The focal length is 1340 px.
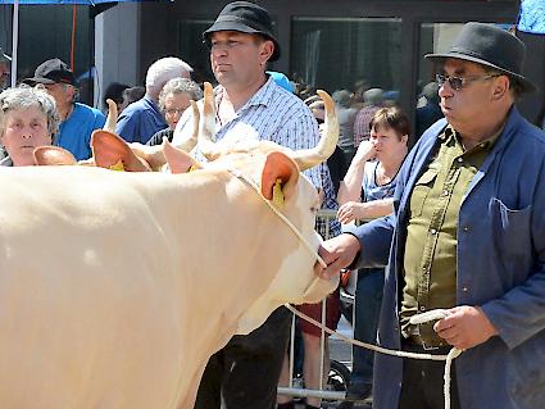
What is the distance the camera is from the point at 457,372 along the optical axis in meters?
4.72

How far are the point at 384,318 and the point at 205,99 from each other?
1.11m

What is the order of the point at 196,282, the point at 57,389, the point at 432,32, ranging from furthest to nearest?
1. the point at 432,32
2. the point at 196,282
3. the point at 57,389

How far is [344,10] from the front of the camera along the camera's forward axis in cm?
1397

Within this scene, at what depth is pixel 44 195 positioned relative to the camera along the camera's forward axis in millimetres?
3835

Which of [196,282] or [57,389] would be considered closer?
[57,389]

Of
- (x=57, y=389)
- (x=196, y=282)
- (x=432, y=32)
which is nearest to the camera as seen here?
(x=57, y=389)

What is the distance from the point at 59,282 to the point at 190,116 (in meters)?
2.20

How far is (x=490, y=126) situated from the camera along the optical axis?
191 inches

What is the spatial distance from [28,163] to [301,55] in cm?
776

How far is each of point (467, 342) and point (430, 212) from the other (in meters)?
0.54

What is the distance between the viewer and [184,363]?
441cm

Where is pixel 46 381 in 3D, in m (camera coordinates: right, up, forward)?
(-0.61, -0.48, 3.61)

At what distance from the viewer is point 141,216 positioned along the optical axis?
4.13 meters

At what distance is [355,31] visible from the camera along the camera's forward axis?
1407 centimetres

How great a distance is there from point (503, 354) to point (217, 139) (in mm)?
1769

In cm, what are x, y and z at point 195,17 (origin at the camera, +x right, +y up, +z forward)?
(-83, 201, 1438)

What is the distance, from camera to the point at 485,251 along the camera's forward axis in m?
4.66

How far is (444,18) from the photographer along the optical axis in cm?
1365

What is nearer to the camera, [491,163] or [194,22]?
[491,163]

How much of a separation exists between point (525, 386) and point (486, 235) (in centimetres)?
55

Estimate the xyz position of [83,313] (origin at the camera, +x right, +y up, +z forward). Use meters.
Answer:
(-0.52, -0.30, 3.72)
